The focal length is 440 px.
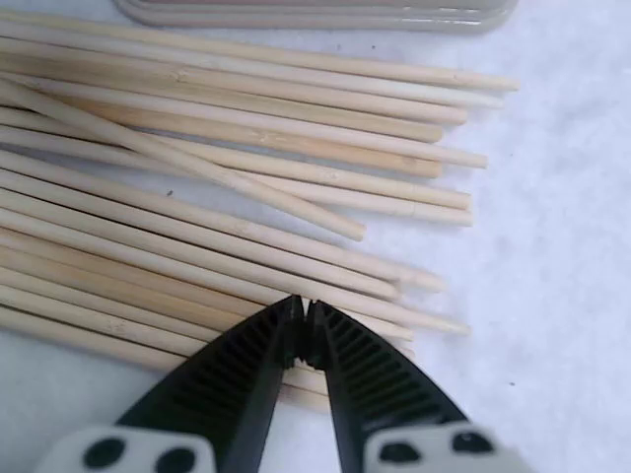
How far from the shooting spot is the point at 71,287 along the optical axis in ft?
0.495

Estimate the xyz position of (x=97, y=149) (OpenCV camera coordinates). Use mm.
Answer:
(-77, -30, 151)

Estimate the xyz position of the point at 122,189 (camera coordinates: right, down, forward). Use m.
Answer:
(-0.069, -0.016, 0.152)

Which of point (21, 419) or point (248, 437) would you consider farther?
point (21, 419)

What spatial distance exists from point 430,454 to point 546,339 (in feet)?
0.360

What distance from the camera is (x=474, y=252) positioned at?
0.165 meters

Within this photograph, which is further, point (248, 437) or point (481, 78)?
point (481, 78)

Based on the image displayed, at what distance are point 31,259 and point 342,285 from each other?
104mm

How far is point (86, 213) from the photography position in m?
0.153

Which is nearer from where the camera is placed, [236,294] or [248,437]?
[248,437]

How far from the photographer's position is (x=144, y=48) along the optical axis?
15.6cm

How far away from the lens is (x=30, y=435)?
0.475ft

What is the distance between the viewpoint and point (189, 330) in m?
0.151

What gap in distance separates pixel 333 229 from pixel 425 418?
0.079 meters

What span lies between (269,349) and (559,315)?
116mm

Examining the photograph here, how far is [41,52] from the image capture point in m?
0.154

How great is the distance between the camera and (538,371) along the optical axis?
162mm

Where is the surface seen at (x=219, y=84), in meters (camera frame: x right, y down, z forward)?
(-0.037, -0.054, 0.158)

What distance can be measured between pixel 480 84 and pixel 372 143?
49mm

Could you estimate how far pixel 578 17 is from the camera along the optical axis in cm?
17.7

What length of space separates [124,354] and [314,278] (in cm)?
6.7
